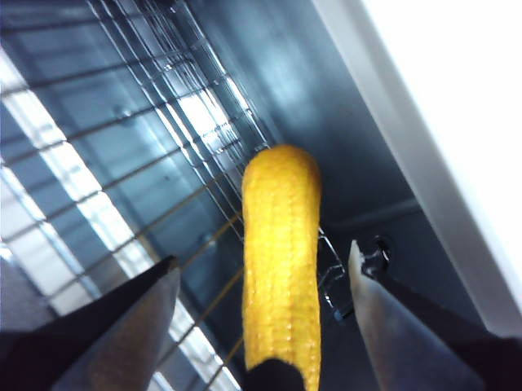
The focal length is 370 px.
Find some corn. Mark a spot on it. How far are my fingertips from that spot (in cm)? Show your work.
Where the fingertips would meet: at (267, 265), depth ≈ 13.4 cm
Corn: at (281, 261), depth ≈ 14.1 cm
Forward = object depth - fingertip depth = 14.1 - 13.4 = 0.7 cm
Right of the fingertips ≈ 0.6 cm
Down from the fingertips ≈ 0.0 cm
Distance = √(forward² + right² + down²) = √(0.7² + 0.6² + 0.0²) = 0.9 cm
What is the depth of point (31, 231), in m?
0.170
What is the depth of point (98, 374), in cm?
7.8
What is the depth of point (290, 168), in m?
0.146
